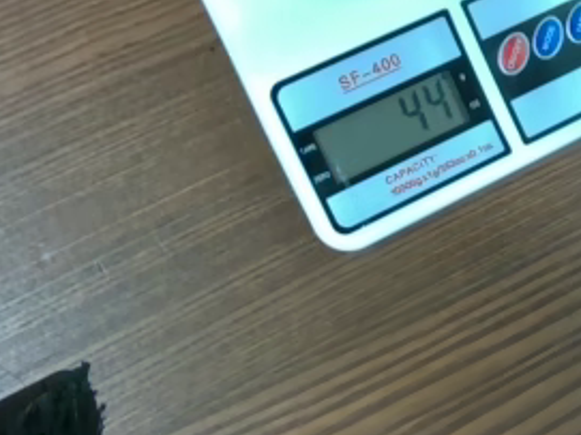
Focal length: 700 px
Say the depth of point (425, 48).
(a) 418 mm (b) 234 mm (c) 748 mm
(b) 234 mm
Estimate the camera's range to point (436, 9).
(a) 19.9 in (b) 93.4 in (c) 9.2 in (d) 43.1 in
(c) 9.2 in
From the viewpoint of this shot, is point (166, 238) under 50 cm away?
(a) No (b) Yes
(b) Yes
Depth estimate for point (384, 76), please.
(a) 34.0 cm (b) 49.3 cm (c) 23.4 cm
(c) 23.4 cm
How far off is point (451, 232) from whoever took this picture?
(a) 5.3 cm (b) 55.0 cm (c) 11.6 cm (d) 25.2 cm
(d) 25.2 cm
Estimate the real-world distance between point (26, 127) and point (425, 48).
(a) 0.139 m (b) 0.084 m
(a) 0.139 m
